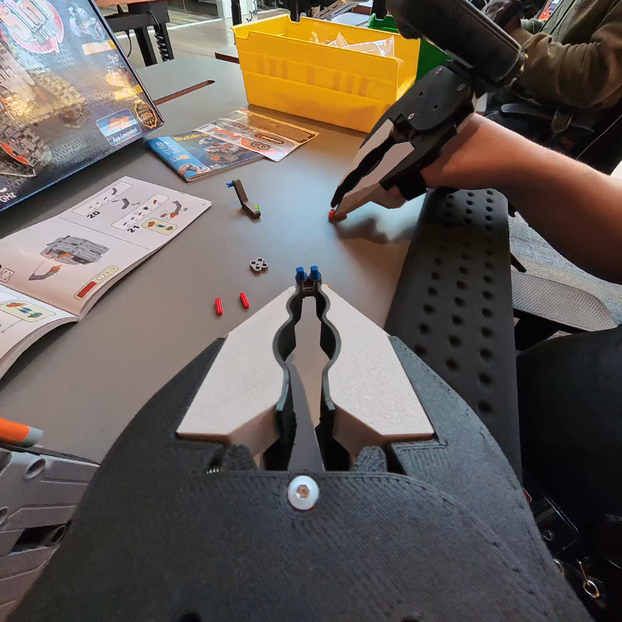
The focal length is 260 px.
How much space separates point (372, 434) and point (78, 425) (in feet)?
0.643

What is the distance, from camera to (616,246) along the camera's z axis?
260 millimetres

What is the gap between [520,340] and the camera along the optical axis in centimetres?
44.9

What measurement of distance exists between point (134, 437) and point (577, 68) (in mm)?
1086

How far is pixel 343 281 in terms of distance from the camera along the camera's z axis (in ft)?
0.845

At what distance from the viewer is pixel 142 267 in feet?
0.810

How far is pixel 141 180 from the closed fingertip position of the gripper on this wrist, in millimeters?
318

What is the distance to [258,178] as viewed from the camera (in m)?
0.357

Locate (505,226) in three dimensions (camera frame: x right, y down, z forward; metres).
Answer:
(0.224, -0.098, 0.301)

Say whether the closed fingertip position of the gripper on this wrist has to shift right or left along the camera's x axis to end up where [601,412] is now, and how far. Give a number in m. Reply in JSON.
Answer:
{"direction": "right", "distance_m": 0.211}

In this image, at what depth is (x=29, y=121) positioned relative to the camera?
0.841 feet

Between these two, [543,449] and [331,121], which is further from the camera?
[331,121]

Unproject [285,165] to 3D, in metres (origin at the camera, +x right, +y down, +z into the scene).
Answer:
(-0.037, -0.215, 0.385)

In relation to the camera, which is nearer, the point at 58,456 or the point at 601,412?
the point at 58,456

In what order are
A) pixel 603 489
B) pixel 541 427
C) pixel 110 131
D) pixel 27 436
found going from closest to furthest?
pixel 27 436 → pixel 603 489 → pixel 541 427 → pixel 110 131

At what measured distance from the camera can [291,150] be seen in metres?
0.407

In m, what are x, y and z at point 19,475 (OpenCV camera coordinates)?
(-0.108, 0.061, 0.097)

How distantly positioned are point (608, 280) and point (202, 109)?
66.0 centimetres

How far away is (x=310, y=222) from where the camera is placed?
310 millimetres

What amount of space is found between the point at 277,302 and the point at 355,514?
0.273ft

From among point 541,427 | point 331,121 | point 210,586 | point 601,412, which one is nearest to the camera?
point 210,586

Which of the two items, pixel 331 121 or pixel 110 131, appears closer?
pixel 110 131

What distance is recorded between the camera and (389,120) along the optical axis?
27.5cm

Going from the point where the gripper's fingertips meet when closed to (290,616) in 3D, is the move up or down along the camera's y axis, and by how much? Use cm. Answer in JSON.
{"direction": "down", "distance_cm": 5.8}

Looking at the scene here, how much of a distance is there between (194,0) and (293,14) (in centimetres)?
254.4

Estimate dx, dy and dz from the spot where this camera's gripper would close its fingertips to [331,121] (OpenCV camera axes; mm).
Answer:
(39, -334, 327)

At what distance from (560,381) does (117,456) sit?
12.14 inches
